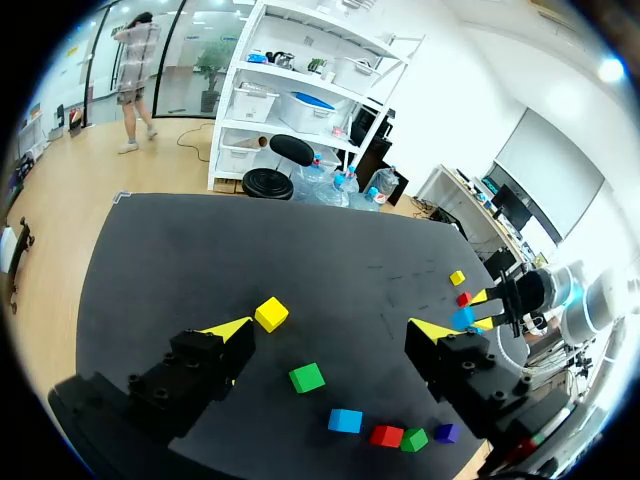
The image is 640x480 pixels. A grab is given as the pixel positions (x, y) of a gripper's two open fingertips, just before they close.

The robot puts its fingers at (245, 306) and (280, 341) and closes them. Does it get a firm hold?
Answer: Yes

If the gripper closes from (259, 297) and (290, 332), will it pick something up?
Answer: Yes

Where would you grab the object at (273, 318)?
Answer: [[256, 304], [283, 331]]

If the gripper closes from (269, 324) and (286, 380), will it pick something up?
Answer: No

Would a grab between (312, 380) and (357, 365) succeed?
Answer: No

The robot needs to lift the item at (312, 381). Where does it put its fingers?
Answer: [[284, 386], [321, 372]]

